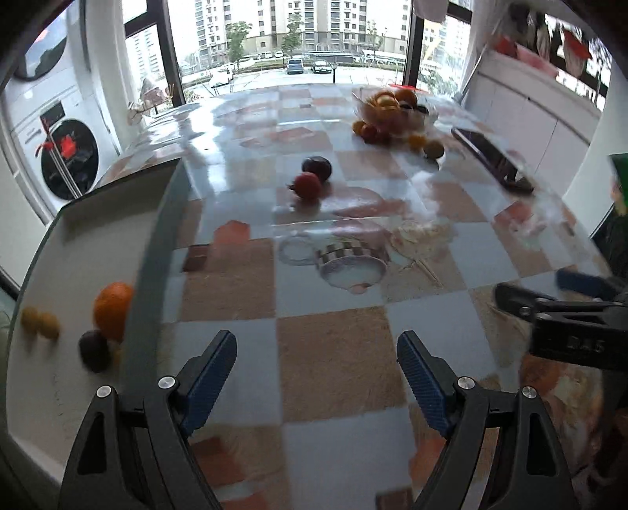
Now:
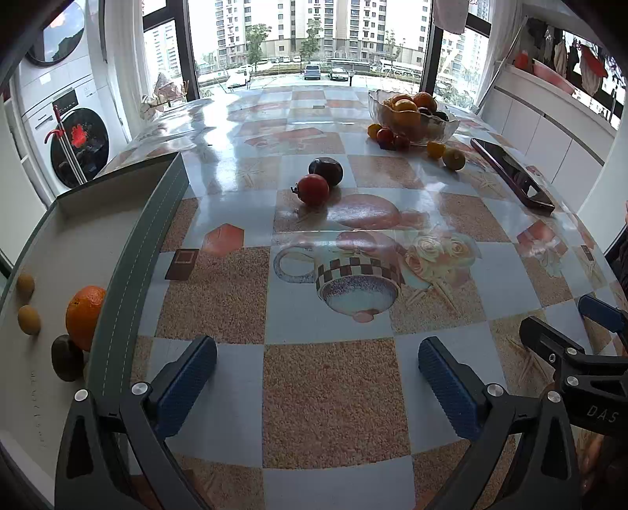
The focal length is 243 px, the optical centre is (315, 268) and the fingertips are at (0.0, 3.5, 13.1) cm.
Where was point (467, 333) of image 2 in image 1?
[448, 300]
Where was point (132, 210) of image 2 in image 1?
[137, 214]
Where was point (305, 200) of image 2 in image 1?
[300, 195]
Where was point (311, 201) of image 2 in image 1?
[305, 195]
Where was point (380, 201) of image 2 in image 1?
[366, 192]
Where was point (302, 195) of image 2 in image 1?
[297, 191]
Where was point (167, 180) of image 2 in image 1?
[173, 185]
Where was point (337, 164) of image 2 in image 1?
[327, 162]
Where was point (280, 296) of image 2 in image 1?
[286, 277]
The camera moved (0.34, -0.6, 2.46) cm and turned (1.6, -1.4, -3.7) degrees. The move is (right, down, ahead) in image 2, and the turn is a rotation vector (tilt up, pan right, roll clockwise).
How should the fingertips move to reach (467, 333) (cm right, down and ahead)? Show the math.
Same point in image 1: (448, 300)
Lens distortion: too large to triangulate
Estimated depth ≈ 11.5 cm
Right of the camera ≈ 8.6 cm
Down from the camera ≈ 3.7 cm
Offset = (right, down, depth) - fingertips = (8.6, 3.7, 11.5) - (0.0, 3.5, 13.1) = (8.6, 0.2, -1.6) cm
Between the fingers? no
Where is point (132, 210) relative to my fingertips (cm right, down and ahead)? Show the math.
Same point in image 1: (137, 214)
Lens distortion: too large to triangulate
Estimated depth ≈ 17.7 cm
Right of the camera ≈ -17.4 cm
Down from the camera ≈ -5.5 cm
Offset = (right, down, depth) - fingertips = (-17.4, -5.5, 17.7) - (0.0, 3.5, 13.1) = (-17.4, -9.0, 4.6) cm
Between the fingers? no
